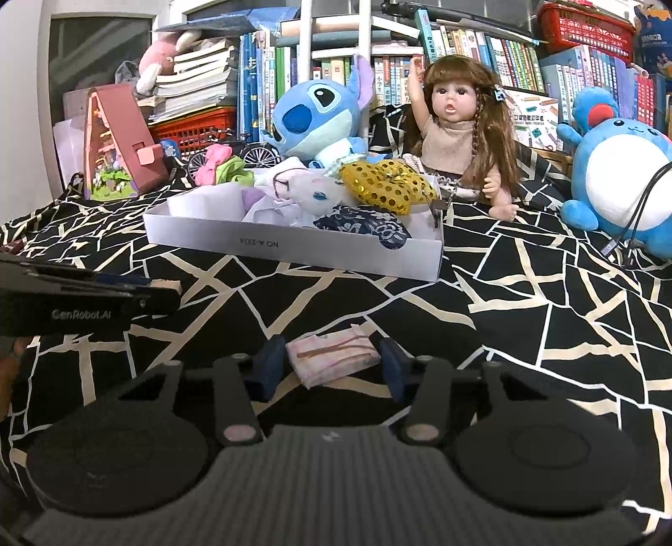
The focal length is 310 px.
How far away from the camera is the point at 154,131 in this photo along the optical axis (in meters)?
0.578

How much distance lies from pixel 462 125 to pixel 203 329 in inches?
16.01

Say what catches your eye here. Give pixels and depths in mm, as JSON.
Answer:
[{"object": "folded pink striped cloth", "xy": [331, 350], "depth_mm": 159}]

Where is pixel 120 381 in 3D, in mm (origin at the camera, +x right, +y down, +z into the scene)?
(-126, 67, 147)

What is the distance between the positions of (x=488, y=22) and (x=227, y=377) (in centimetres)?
68.3

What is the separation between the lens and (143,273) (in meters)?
0.258

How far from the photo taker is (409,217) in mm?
300

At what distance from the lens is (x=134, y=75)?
629 mm

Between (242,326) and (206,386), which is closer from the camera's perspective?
(206,386)

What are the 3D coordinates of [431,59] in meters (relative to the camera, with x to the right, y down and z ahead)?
(0.176, -0.374, 0.448)

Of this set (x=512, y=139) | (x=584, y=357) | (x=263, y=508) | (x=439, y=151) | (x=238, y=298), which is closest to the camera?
(x=263, y=508)

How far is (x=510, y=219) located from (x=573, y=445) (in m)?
0.371

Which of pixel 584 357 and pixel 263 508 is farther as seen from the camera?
pixel 584 357

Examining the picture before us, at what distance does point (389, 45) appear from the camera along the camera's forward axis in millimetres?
453

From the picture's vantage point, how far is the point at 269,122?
555 mm

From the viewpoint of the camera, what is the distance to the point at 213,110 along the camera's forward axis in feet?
1.718

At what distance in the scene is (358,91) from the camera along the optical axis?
437 mm

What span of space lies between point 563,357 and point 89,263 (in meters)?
0.445
